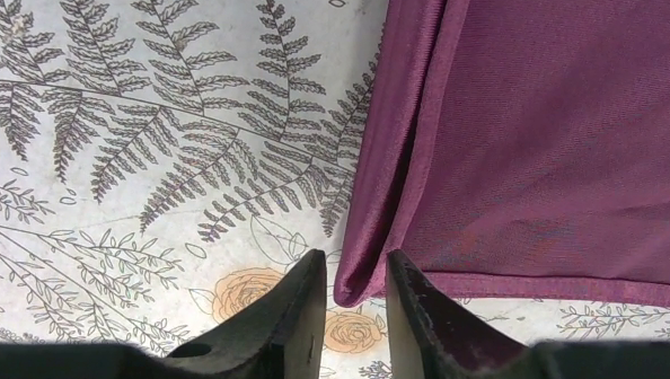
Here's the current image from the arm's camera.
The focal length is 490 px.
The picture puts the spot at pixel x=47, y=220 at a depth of one hundred seventy-six millimetres.
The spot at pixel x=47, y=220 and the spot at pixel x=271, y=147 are eighty-six millimetres apart.
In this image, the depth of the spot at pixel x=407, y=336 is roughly eighty-eight millimetres.
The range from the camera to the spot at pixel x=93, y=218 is one hundred seventy-six millimetres.
